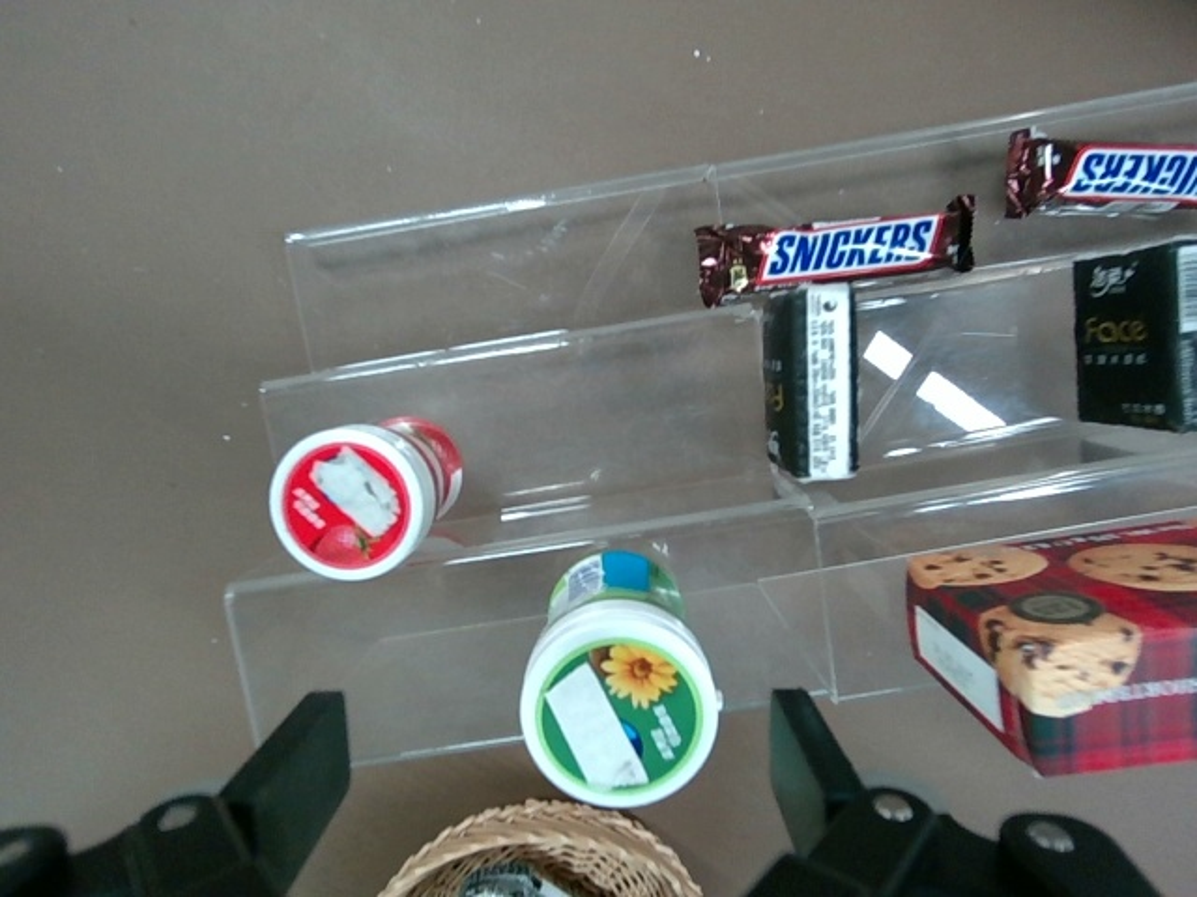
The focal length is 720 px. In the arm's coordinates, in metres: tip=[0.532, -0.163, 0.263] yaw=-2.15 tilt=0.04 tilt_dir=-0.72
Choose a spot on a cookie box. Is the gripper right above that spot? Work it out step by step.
Cookie box: pixel (1050, 634)
Going straight down, the gripper lands at: (571, 632)
Error right in the picture ≈ 0.131 m
Error up in the picture ≈ -0.004 m
Picture right, in the arm's axes = (cos(yaw), sin(yaw)) = (cos(-2.15), sin(-2.15)) = (-0.547, -0.837)
Picture up, in the arm's axes = (-sin(yaw), cos(yaw)) = (0.837, -0.547)
Move = error right × picture right + error up × picture up = 0.131 × (-0.547, -0.837) + (-0.004) × (0.837, -0.547) = (-0.075, -0.107) m
New position = tip + move = (0.532, -0.163) + (-0.075, -0.107) = (0.457, -0.270) m
Distance to move = √((-0.075)² + (-0.107)²) = 0.131 m
Lined up (within 0.02 m)? 0.131 ≥ 0.02, so no
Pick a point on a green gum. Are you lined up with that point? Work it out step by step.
Green gum: pixel (618, 683)
Going straight down, the gripper lands at: (571, 632)
Error right in the picture ≈ 0.012 m
Error up in the picture ≈ -0.013 m
Picture right, in the arm's axes = (cos(yaw), sin(yaw)) = (cos(-2.15), sin(-2.15)) = (-0.547, -0.837)
Picture up, in the arm's axes = (-sin(yaw), cos(yaw)) = (0.837, -0.547)
Move = error right × picture right + error up × picture up = 0.012 × (-0.547, -0.837) + (-0.013) × (0.837, -0.547) = (-0.017, -0.003) m
New position = tip + move = (0.532, -0.163) + (-0.017, -0.003) = (0.515, -0.166) m
Distance to move = √((-0.017)² + (-0.003)²) = 0.017 m
Lined up (within 0.02 m)? 0.017 < 0.02, so yes
